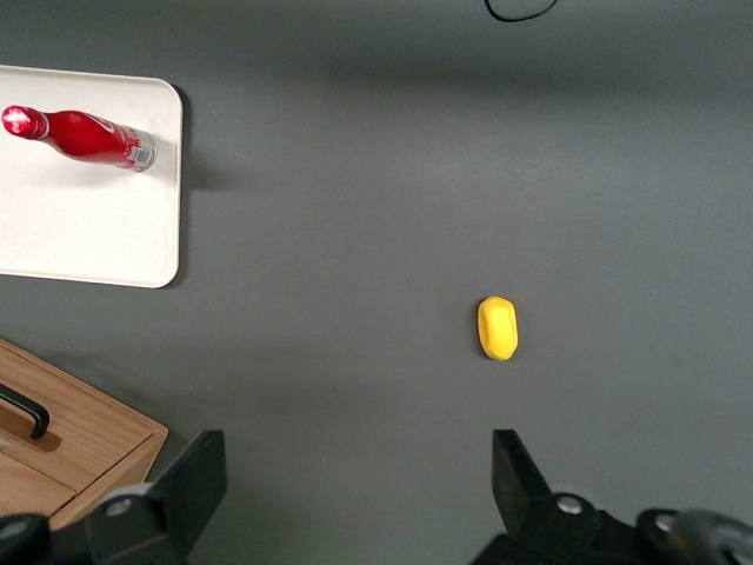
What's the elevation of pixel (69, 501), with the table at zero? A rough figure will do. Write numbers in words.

One hundred seventy-eight millimetres

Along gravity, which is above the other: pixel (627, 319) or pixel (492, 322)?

Pixel (492, 322)

